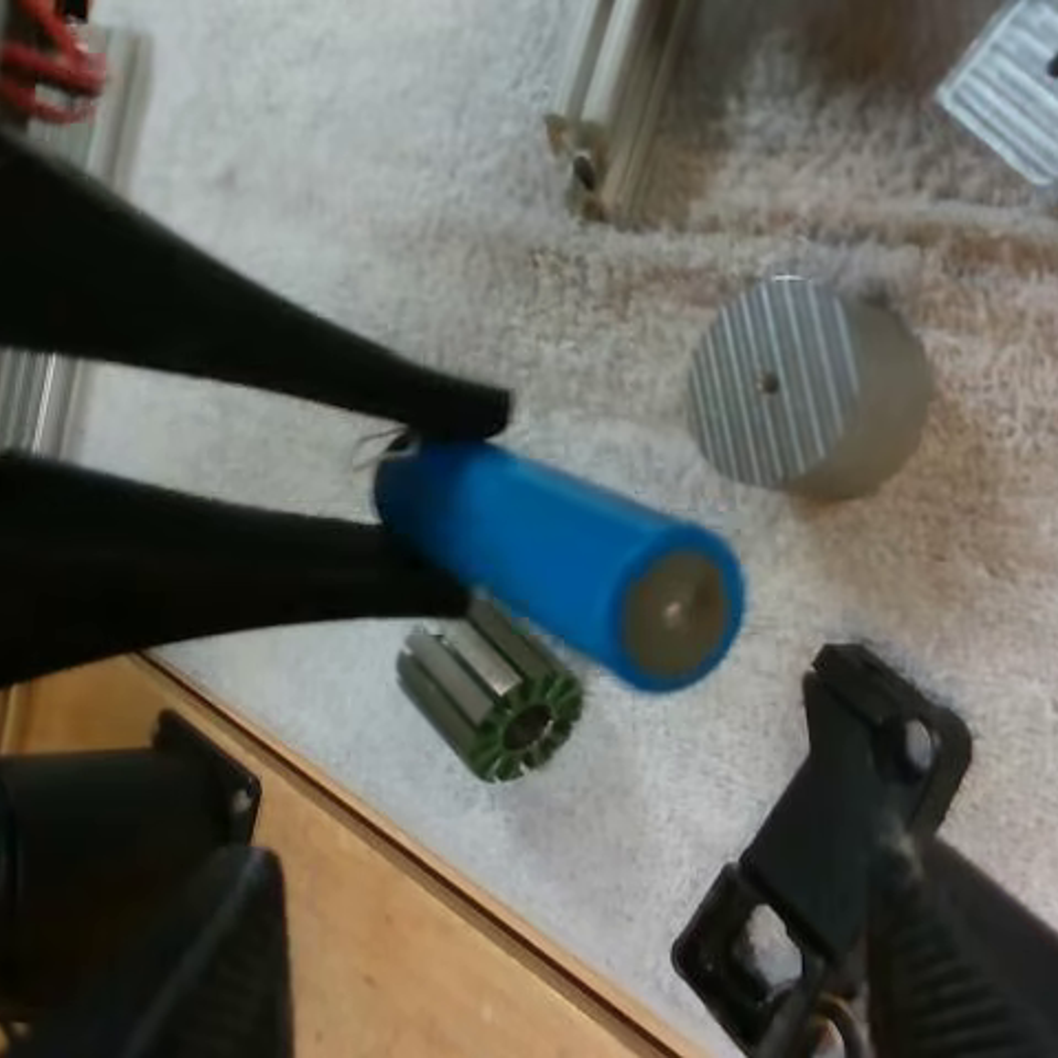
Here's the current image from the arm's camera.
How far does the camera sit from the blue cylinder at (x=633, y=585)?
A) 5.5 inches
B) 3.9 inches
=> A
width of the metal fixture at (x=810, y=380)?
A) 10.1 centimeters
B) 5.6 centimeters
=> B
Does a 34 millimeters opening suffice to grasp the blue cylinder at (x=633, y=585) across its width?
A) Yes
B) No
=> A
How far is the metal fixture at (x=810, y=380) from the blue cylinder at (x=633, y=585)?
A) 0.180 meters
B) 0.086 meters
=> A
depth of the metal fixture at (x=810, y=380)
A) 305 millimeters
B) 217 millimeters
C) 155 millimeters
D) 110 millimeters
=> A
